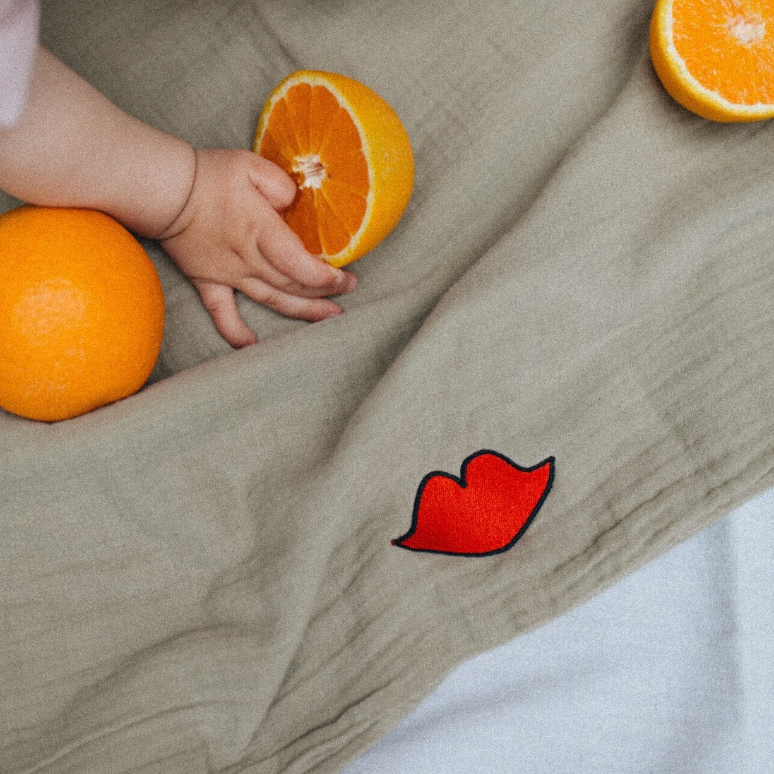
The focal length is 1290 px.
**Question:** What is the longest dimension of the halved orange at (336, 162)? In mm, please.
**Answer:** Approximately 71 millimetres

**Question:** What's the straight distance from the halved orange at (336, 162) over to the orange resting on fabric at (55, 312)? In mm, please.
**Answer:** Approximately 118 millimetres

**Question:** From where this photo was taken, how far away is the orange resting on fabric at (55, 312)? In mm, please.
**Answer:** Approximately 438 millimetres

